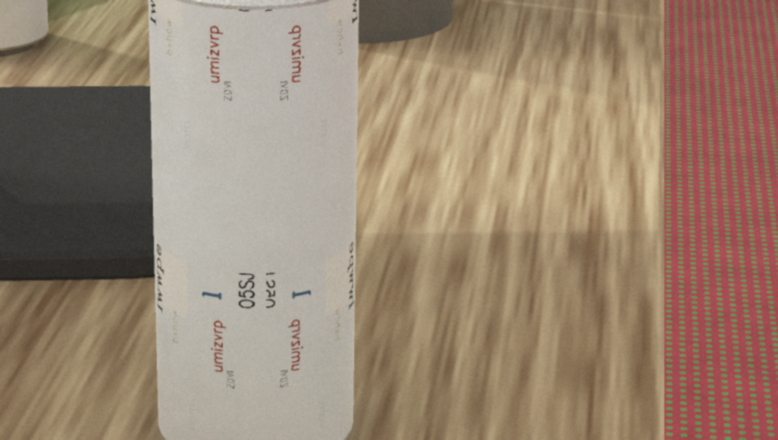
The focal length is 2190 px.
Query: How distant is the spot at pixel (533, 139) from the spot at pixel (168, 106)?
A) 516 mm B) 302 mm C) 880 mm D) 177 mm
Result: B)
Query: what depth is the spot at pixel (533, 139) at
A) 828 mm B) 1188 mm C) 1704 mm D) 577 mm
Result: A)
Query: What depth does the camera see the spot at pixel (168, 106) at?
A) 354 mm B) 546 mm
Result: B)
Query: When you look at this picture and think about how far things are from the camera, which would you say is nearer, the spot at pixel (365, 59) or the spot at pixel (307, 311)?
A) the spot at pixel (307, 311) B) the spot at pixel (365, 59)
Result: A)
